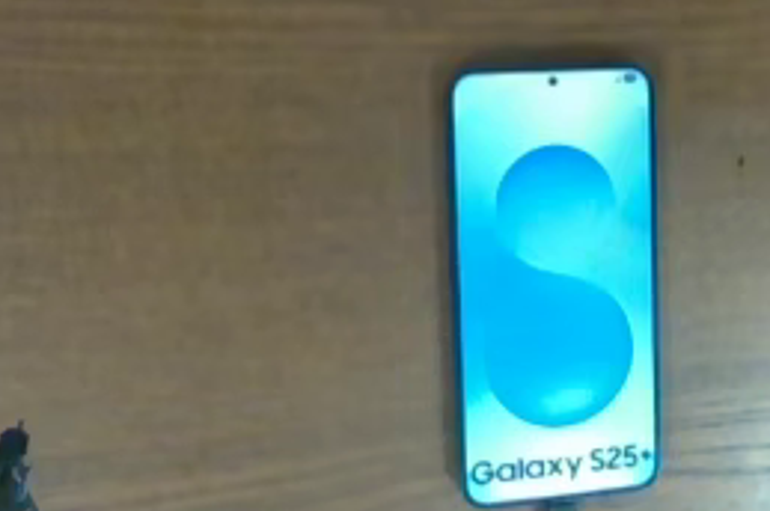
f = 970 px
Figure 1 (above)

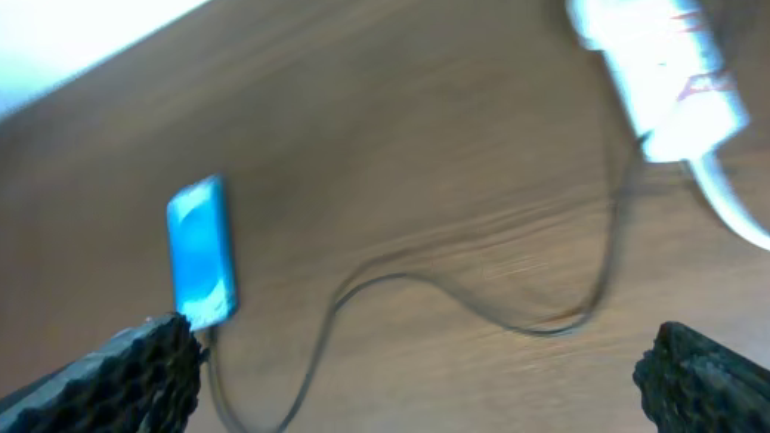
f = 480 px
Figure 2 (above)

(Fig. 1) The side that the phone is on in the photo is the right.
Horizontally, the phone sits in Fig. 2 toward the left.
